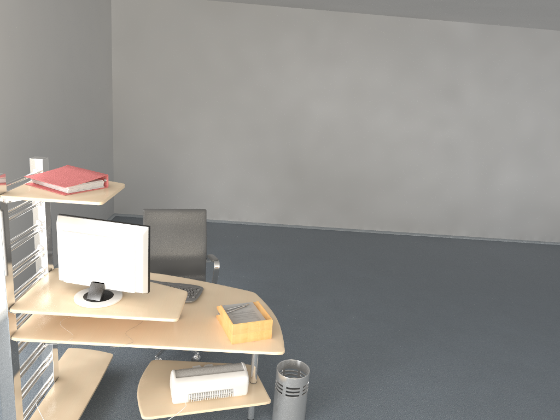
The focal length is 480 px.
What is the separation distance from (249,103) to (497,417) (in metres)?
4.80

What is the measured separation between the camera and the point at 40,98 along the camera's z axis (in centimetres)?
446

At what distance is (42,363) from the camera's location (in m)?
2.95

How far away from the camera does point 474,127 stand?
681 centimetres

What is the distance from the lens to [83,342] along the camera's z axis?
247 cm

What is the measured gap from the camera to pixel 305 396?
301 centimetres

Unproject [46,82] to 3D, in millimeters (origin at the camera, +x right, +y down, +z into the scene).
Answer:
(-2201, -1197, 4565)

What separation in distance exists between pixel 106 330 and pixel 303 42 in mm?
4972

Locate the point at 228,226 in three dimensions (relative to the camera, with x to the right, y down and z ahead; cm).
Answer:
(-74, 23, 693)

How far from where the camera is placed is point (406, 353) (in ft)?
13.1

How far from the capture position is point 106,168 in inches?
256

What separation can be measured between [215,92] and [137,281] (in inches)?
177

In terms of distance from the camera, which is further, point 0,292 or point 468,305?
point 468,305

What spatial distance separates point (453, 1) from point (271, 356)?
3958 millimetres

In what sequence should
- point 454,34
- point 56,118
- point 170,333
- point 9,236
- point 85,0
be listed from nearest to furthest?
point 9,236, point 170,333, point 56,118, point 85,0, point 454,34

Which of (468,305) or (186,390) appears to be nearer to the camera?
(186,390)

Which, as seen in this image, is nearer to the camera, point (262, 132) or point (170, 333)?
point (170, 333)

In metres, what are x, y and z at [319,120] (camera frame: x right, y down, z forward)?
(0.54, -1.24, 6.73)

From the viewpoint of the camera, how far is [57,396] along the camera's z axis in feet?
9.64

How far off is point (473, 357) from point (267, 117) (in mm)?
4074

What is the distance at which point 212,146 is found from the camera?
6.79 metres

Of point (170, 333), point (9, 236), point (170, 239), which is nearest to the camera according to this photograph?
point (9, 236)

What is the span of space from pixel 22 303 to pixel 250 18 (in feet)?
16.3
